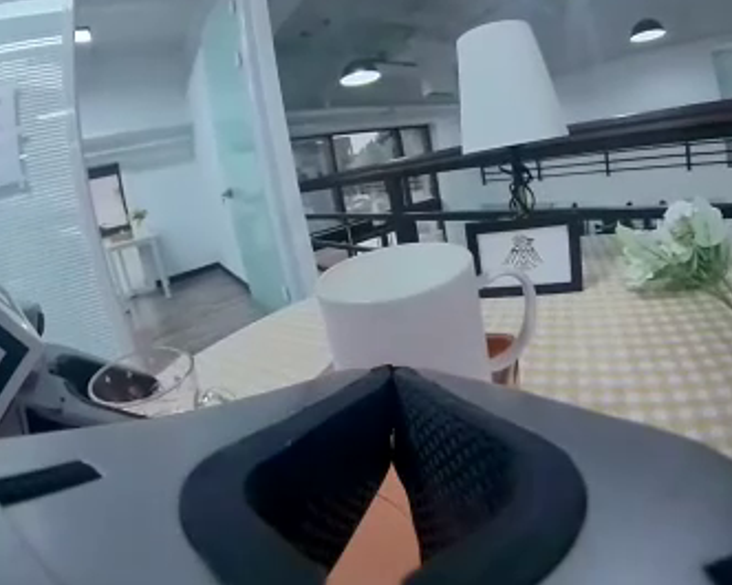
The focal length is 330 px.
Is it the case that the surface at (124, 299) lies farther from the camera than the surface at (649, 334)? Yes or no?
Yes.
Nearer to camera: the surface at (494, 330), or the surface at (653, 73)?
The surface at (494, 330).
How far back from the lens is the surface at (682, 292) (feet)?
Approximately 1.0 feet.
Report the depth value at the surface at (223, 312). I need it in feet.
Approximately 9.5 feet.
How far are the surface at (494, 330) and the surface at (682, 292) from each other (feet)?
Approximately 0.8 feet.
